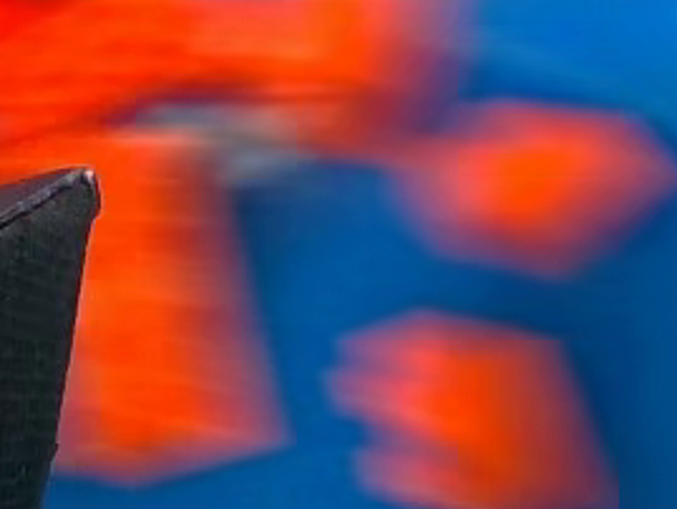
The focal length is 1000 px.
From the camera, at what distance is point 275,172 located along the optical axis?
19.7 centimetres

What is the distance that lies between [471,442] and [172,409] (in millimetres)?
51

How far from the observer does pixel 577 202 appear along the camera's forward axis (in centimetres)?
18.9

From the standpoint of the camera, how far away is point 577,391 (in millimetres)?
174

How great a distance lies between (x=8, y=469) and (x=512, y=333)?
116 mm

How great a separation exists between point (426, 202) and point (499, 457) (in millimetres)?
49

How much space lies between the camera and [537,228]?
0.616 ft

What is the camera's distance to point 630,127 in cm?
19.3

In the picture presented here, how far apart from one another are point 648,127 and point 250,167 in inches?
3.05

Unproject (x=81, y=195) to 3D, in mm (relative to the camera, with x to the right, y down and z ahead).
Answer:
(-26, -6, 99)

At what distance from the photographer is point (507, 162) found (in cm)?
19.3

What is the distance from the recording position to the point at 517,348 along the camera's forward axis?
7.03 inches

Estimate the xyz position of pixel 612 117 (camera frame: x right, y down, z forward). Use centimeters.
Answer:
(5.3, -2.7, 19.5)

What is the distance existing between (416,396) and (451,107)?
5.9cm

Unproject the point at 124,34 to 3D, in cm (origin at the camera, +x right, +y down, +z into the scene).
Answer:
(-4.6, -4.7, 20.8)

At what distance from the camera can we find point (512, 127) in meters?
0.20

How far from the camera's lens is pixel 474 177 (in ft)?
0.63
